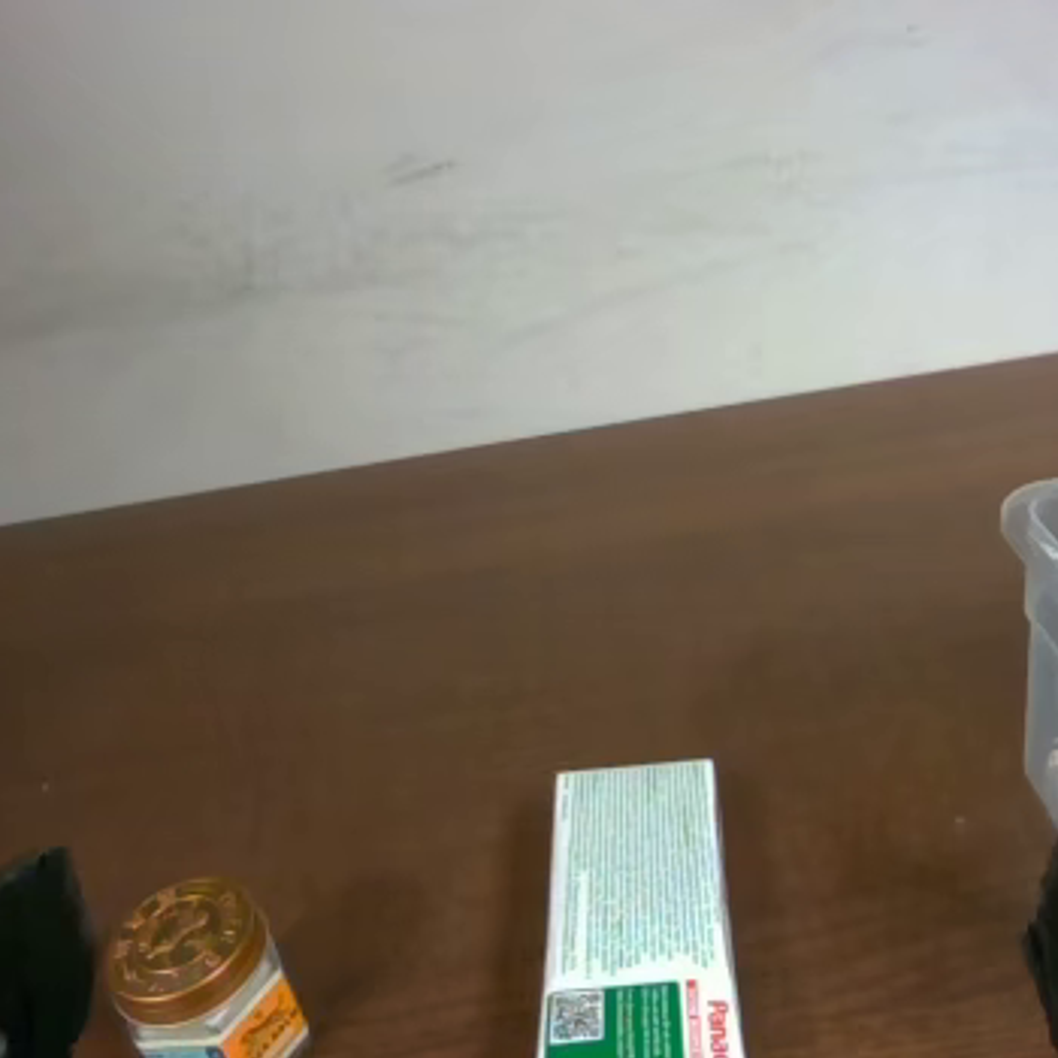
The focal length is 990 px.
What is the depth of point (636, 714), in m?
0.381
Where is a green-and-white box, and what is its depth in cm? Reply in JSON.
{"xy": [639, 996], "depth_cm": 24.3}
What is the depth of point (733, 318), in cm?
60.5
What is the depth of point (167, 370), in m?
0.600
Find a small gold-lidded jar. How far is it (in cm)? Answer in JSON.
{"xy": [201, 993], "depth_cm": 23.8}
